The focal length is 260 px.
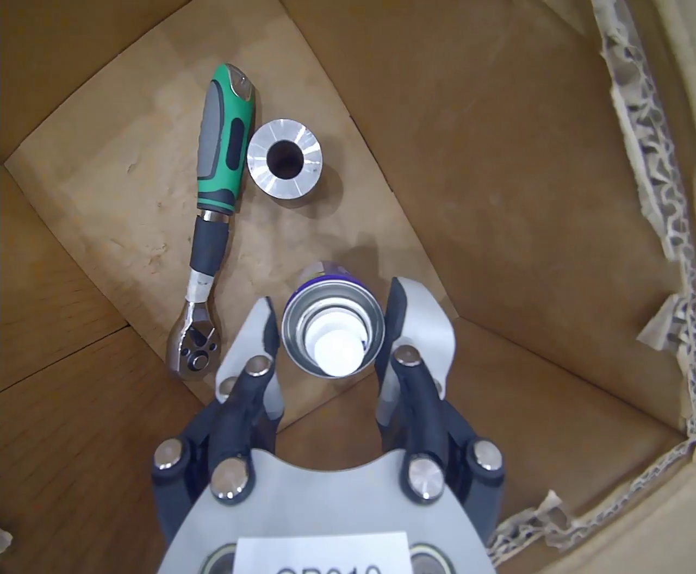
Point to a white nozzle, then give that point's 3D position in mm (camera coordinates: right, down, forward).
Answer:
(333, 325), at (-2, 14, 95)

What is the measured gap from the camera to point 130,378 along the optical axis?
0.555 ft

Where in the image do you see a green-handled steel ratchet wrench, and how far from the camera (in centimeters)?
(218, 163), 15.0 centimeters

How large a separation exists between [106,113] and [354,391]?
270 mm

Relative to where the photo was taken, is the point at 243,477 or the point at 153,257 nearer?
the point at 243,477

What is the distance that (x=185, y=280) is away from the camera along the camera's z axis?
0.193 meters

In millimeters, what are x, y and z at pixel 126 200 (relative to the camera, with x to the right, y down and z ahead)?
(-146, -60, 178)

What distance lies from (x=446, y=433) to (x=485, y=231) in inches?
3.66

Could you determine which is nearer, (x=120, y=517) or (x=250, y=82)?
(x=120, y=517)

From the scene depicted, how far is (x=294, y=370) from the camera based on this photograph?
217 mm

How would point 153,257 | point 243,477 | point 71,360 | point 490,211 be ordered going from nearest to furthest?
point 243,477 → point 490,211 → point 71,360 → point 153,257

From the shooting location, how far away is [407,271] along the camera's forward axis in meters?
0.208

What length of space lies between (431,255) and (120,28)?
24.9 cm

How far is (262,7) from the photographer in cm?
15.9

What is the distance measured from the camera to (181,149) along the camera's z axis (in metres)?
0.174

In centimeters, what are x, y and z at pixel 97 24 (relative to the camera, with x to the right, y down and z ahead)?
(-13.4, -14.9, 12.6)

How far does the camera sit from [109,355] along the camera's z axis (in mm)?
165

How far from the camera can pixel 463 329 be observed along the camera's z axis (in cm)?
20.2
